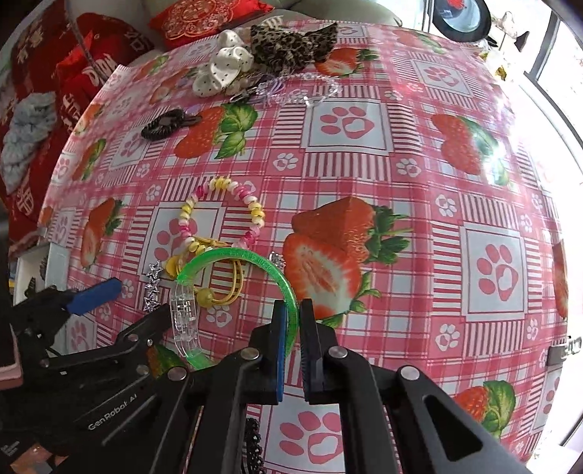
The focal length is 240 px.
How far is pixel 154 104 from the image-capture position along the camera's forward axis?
266 millimetres

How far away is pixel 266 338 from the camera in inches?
3.31

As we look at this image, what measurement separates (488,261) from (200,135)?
282 millimetres

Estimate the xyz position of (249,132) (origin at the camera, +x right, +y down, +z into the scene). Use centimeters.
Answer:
(-3.9, -9.7, 20.3)

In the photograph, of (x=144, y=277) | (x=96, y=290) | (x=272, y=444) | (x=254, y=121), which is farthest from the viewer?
(x=254, y=121)

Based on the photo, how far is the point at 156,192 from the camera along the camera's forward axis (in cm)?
19.9

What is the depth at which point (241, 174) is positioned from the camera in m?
0.19

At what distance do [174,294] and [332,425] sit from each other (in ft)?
0.43

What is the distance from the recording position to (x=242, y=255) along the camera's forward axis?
0.440 feet

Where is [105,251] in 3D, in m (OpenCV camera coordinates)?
(-0.193, 0.013, 0.189)

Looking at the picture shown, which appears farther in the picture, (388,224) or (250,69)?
(250,69)

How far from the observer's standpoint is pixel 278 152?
18.9cm

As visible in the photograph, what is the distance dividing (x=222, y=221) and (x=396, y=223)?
0.13 metres

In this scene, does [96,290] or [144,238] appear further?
[144,238]

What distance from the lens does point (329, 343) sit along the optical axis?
0.264 ft

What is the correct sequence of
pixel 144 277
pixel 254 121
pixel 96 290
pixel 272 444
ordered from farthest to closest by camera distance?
pixel 254 121 > pixel 144 277 > pixel 96 290 > pixel 272 444

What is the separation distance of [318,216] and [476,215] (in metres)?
0.13

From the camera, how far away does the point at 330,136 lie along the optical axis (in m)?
0.19

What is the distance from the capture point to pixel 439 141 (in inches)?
6.66

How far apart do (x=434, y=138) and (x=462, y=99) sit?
10.1 cm

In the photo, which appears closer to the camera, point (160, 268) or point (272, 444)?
point (272, 444)

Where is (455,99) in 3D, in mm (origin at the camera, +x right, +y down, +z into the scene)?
(185, -159, 185)

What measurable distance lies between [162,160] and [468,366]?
324 mm
